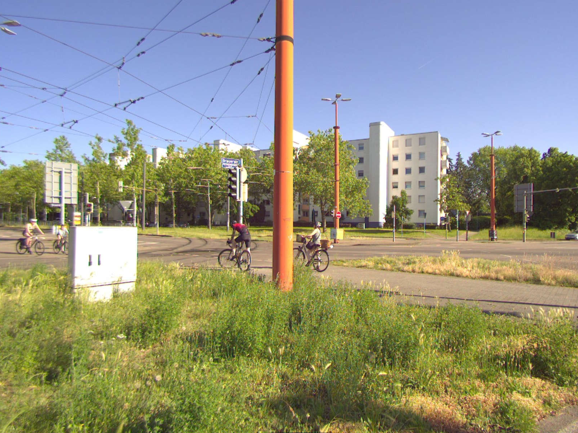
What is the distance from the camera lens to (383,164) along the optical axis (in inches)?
2820

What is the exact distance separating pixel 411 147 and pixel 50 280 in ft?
235

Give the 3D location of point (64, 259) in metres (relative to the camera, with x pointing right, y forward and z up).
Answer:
(-4.13, 6.74, -0.76)

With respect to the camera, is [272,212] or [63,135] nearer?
[272,212]

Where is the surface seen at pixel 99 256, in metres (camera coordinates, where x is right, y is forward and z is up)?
(-3.60, 6.91, -0.74)

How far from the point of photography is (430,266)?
37.6 ft

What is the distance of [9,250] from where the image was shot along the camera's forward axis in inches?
791

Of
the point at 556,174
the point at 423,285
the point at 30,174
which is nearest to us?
the point at 423,285

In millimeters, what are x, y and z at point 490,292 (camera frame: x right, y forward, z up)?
(4440, 7639, -1610)

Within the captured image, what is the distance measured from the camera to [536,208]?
56880mm

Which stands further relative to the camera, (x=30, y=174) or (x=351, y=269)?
(x=30, y=174)

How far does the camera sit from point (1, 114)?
773 inches

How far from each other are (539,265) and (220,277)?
351 inches

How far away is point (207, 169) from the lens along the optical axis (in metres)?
54.6

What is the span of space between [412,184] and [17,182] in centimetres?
7230

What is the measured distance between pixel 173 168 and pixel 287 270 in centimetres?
5602

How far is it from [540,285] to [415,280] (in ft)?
9.81

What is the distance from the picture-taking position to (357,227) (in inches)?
2477

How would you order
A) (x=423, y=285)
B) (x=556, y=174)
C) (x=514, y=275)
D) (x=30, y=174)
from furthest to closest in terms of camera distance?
(x=30, y=174) > (x=556, y=174) > (x=514, y=275) > (x=423, y=285)

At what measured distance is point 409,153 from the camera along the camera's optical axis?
7086 centimetres

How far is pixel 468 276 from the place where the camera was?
10119mm

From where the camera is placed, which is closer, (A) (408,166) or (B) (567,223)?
(B) (567,223)

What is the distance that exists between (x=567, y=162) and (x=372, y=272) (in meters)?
62.2
